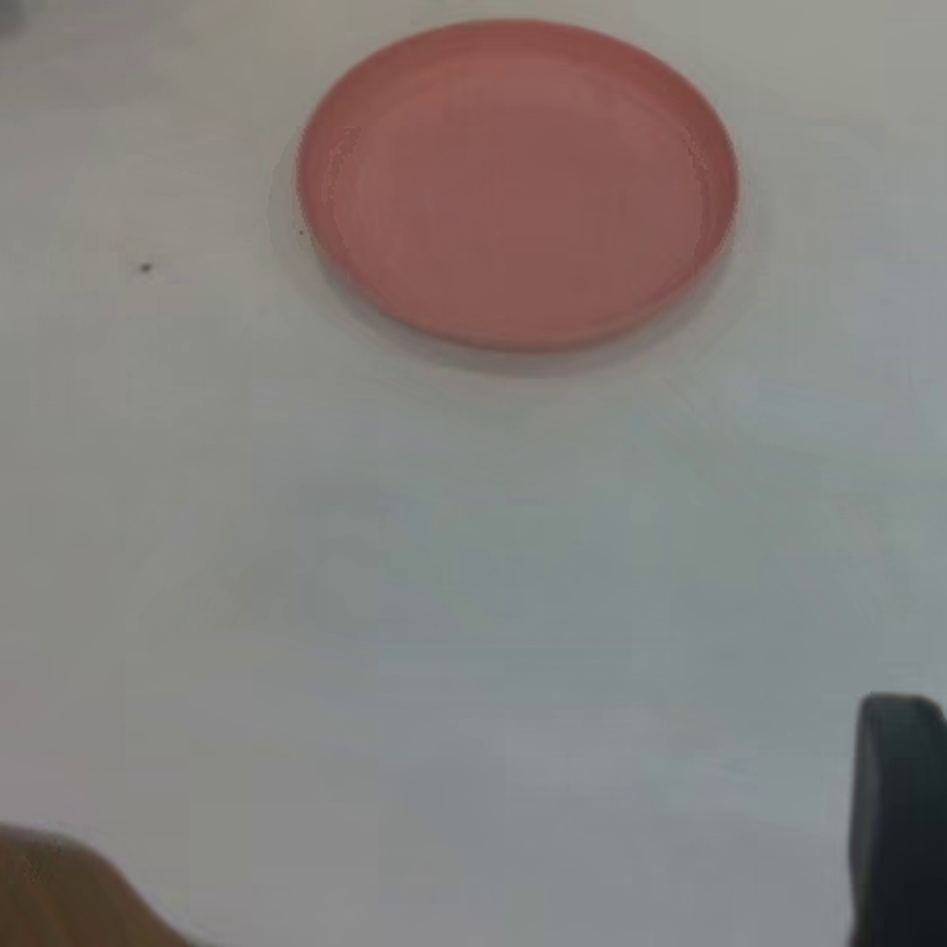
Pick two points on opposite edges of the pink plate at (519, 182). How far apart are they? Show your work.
True size ≈ 20.6 cm
Edge pixels: (298, 185), (736, 185)
Size in pixels = 736 − 298 = 438 px
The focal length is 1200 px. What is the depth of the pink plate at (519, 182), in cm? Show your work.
Depth = focal length × true size / size in pixels = 1200 × 20.6 / 438 = 56.4 cm
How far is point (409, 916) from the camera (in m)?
0.404
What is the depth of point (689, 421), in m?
0.518
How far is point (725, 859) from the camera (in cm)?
42.1
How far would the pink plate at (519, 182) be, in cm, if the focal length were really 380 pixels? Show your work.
Depth = focal length × true size / size in pixels = 380 × 20.6 / 438 = 17.9 cm
